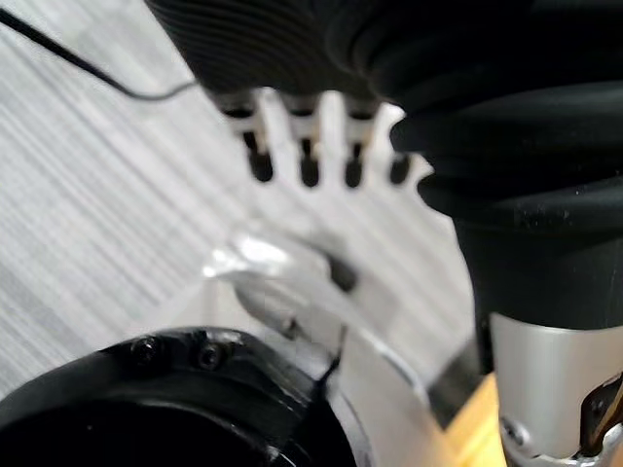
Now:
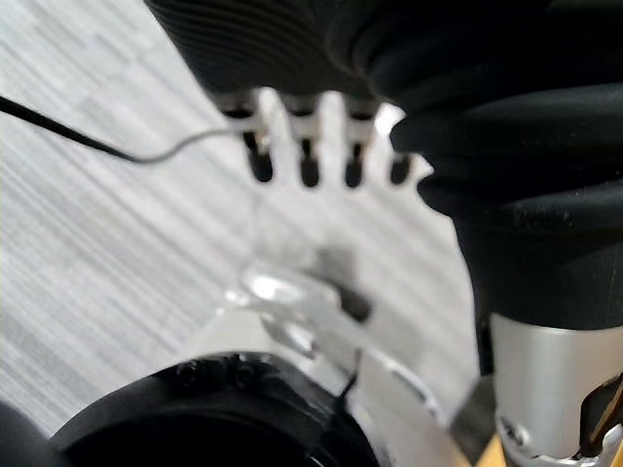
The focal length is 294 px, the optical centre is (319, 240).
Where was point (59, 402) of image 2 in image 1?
[33, 340]
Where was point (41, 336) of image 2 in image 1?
[20, 274]
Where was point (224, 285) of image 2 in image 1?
[213, 243]
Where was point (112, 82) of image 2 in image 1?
[110, 18]
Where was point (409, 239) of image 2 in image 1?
[403, 215]
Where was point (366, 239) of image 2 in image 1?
[360, 211]
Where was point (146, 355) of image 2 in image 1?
[127, 303]
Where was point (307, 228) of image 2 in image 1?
[301, 193]
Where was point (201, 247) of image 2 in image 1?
[191, 201]
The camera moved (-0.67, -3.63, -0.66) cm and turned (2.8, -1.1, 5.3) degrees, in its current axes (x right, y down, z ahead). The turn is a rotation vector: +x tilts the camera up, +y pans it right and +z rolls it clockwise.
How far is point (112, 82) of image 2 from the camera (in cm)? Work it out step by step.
Match in image 1: (110, 18)
Lens distortion: small
Without the rotation = (110, 18) rotated by (-2.8, 1.1, -5.3) degrees = (107, 61)
Shift in y = 61 - 82 = -21 px
Pixels from centre = 61 - 240 = -179 px
Depth = (focal length * move down - pixels from centre * move ahead) / shift = (294 * (-3.63) - (-179) * (-0.66)) / (-21) = (-1067.22 - 118.14) / (-21) = -1185.36 / (-21) = 56.4 cm
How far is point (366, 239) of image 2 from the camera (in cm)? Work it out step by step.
Match in image 1: (360, 211)
Lens distortion: small
Without the rotation = (360, 211) rotated by (-2.8, 1.1, -5.3) degrees = (363, 221)
Shift in y = 221 - 239 = -18 px
Pixels from centre = 221 - 240 = -19 px
Depth = (focal length * move down - pixels from centre * move ahead) / shift = (294 * (-3.63) - (-19) * (-0.66)) / (-18) = (-1067.22 - 12.54) / (-18) = -1079.76 / (-18) = 60.0 cm
